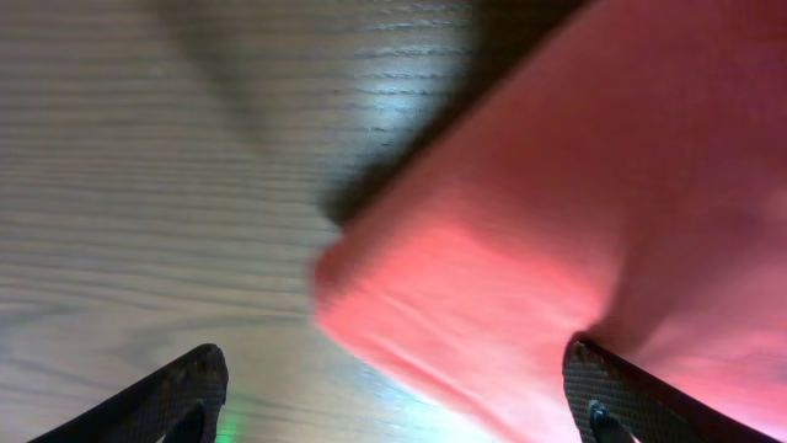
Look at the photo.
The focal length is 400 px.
The gripper's remaining advance to be level with the red fabric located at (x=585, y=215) is 0.03 m.
The left/right displacement of the red fabric relative to the tool tip is 0.05 m right.
